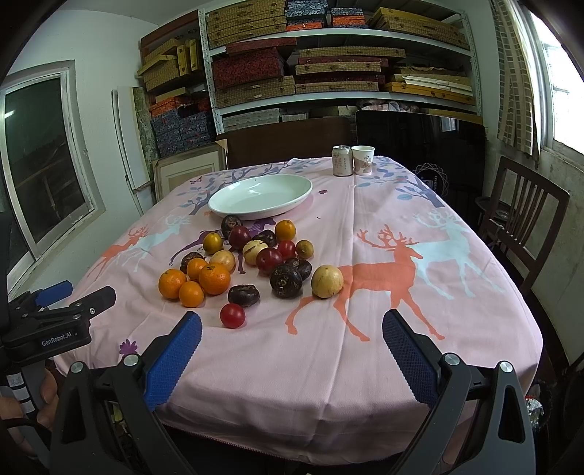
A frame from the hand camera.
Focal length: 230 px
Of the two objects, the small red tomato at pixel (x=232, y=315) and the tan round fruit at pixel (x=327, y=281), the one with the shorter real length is the small red tomato.
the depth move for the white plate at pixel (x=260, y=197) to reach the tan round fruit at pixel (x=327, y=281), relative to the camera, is closer
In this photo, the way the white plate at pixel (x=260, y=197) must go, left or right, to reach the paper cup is right.
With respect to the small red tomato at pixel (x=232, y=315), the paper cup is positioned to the right in the frame.
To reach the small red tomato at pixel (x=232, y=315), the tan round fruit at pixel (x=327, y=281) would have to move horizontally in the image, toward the left.
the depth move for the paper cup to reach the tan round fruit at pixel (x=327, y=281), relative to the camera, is closer
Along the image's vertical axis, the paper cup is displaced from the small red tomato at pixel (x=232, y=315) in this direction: up.
